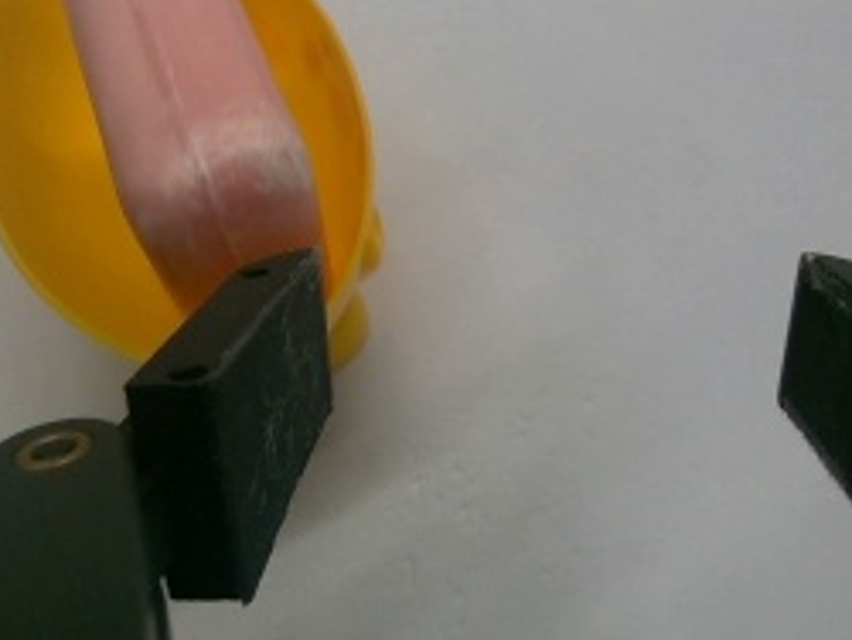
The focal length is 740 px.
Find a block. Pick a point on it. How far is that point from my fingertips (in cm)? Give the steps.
Where the fingertips would meet: pixel (544, 288), depth ≈ 10.8 cm
Block: pixel (189, 117), depth ≈ 11.1 cm
Forward = object depth - fingertip depth = 11.1 - 10.8 = 0.3 cm
Right of the fingertips ≈ -5.3 cm
Down from the fingertips ≈ -2.6 cm
Total distance = √(forward² + right² + down²) = √(0.3² + (-5.3)² + (-2.6)²) = 5.9 cm
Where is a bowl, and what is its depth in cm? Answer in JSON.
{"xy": [59, 219], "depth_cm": 15.5}
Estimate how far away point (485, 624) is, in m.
0.157
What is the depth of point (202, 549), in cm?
7.7
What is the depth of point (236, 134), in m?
0.111
